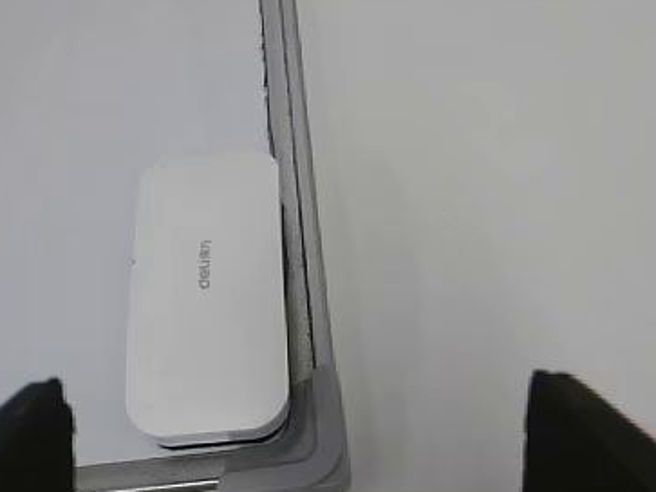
Q1. depth from camera for the spot at pixel (x=136, y=270)
A1. around 13.8 inches

Q2. depth from camera for the spot at pixel (x=232, y=299)
A2. around 13.5 inches

Q3. depth from camera for the spot at pixel (x=476, y=272)
A3. around 14.9 inches

Q4. depth from camera for the spot at pixel (x=346, y=228)
A4. around 15.5 inches

Q5. depth from camera for the spot at pixel (x=434, y=355)
A5. around 14.0 inches

Q6. depth from camera for the spot at pixel (x=123, y=230)
A6. around 15.5 inches

Q7. Give an estimate of the distance between the spot at pixel (x=476, y=272) and the spot at pixel (x=434, y=355).
A7. around 1.7 inches

Q8. Give the depth of the spot at pixel (x=69, y=118) relative to the camera.
A8. around 17.1 inches

